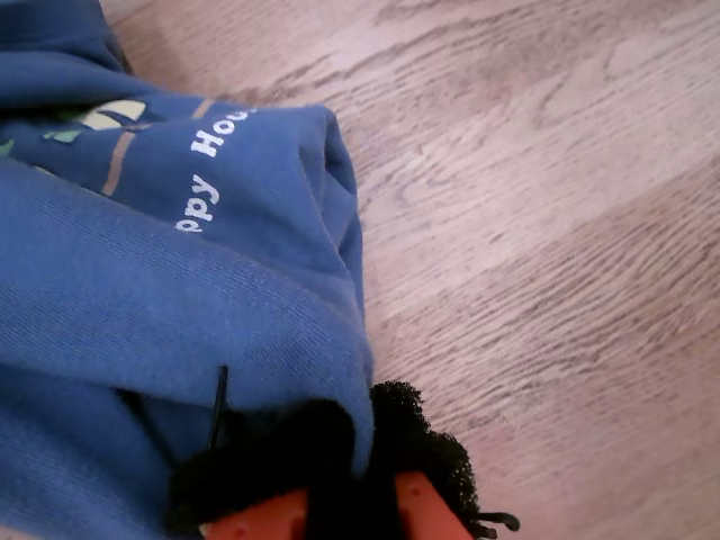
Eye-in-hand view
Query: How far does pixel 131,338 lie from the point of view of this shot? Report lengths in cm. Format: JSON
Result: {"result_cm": 9.0}
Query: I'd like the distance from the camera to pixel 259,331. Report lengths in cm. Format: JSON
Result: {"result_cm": 8.9}
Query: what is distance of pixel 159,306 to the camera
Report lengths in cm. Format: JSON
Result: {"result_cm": 8.9}
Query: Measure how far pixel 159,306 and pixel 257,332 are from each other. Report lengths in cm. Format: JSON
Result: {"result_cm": 2.1}
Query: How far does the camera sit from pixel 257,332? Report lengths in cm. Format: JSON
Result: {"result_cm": 8.9}
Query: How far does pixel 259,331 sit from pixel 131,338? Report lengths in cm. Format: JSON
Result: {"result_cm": 2.7}
